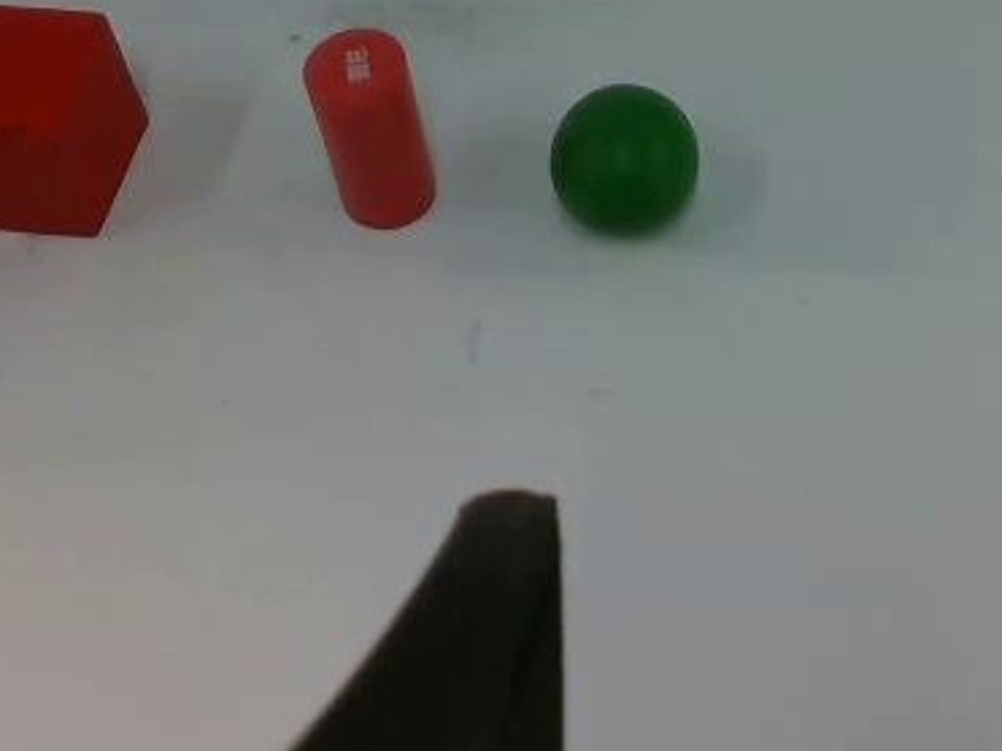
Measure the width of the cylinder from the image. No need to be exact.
3 cm
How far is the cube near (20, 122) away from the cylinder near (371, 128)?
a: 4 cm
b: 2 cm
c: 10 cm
c: 10 cm
